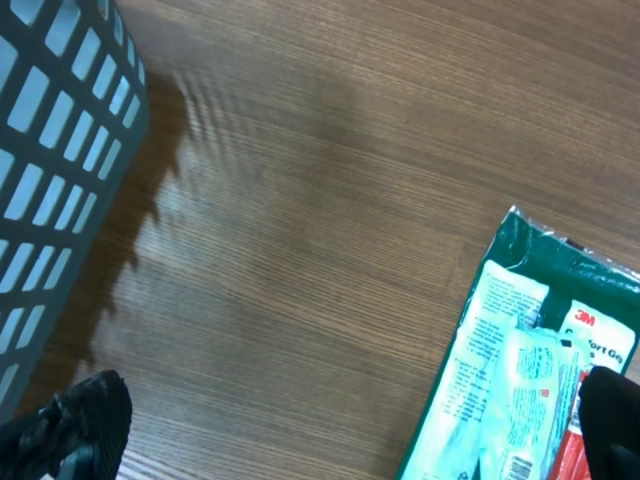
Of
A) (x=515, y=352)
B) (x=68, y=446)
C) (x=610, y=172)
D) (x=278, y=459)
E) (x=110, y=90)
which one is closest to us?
(x=68, y=446)

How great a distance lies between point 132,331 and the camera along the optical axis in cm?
31.4

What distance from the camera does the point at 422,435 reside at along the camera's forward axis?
291 millimetres

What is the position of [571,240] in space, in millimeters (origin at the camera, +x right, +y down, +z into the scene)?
(199, 0, 325)

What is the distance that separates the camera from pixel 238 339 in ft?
1.032

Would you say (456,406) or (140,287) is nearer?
(456,406)

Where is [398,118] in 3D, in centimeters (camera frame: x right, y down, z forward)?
(6.2, -9.6, 33.7)

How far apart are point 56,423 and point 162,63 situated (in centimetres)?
32.2

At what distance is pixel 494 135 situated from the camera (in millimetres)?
337

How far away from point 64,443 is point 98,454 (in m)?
0.012

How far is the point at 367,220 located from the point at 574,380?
18.0 cm

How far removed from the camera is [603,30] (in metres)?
0.350

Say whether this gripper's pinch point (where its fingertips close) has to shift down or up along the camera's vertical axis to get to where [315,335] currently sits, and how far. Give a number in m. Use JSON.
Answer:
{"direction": "down", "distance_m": 0.035}

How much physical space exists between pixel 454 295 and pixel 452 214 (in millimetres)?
63

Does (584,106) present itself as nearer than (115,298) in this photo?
No

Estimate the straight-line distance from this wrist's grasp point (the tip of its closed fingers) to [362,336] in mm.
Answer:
225

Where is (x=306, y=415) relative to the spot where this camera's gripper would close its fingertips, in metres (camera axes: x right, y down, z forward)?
(-0.016, 0.091, 0.214)

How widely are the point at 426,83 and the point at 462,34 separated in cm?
5.5

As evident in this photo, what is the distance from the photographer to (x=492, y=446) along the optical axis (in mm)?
275

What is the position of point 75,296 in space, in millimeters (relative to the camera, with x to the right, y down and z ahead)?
(-171, 40, 317)

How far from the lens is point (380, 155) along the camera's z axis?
0.334m

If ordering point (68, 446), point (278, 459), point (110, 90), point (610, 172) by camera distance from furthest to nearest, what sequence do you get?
point (610, 172), point (278, 459), point (110, 90), point (68, 446)

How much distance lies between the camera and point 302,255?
323 mm

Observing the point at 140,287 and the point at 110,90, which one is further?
the point at 140,287

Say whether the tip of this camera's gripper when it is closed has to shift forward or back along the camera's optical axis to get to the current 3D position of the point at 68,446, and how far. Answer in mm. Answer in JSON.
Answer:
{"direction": "back", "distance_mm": 17}

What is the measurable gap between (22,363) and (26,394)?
51 millimetres

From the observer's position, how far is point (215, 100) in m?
0.337
